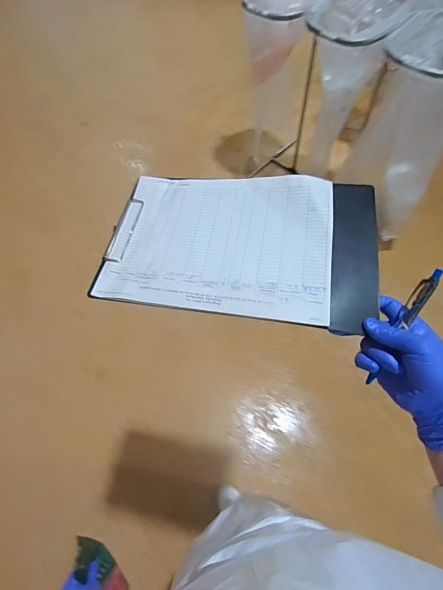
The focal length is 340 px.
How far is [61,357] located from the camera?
1.500 m

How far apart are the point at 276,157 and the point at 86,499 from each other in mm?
2086

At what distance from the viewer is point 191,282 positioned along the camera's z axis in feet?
1.364

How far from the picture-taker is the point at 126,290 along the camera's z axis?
41.3cm

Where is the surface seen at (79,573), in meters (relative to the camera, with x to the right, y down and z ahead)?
(-0.235, 0.460, 0.532)

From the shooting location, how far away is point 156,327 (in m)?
1.573

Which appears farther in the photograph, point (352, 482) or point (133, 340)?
point (133, 340)

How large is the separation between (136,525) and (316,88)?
2.084 m

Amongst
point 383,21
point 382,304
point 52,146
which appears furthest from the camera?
point 52,146

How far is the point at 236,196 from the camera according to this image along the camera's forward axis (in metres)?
0.486

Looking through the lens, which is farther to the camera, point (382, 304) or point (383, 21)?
point (383, 21)

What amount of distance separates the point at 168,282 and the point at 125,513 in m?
1.172

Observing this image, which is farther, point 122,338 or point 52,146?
point 52,146

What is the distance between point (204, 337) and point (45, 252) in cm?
111.2

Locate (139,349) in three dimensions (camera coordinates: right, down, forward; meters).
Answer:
(-0.381, 0.248, 1.518)

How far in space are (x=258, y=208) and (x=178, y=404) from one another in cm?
111.3

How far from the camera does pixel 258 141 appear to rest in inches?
89.91

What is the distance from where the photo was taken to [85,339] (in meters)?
1.555

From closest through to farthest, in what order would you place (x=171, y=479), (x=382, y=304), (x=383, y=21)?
(x=382, y=304) < (x=171, y=479) < (x=383, y=21)

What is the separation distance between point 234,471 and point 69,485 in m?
0.629

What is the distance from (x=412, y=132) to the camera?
149.2cm

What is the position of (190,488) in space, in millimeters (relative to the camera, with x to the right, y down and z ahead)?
(-122, 731, 1257)

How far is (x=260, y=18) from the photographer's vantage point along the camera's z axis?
1.457 meters
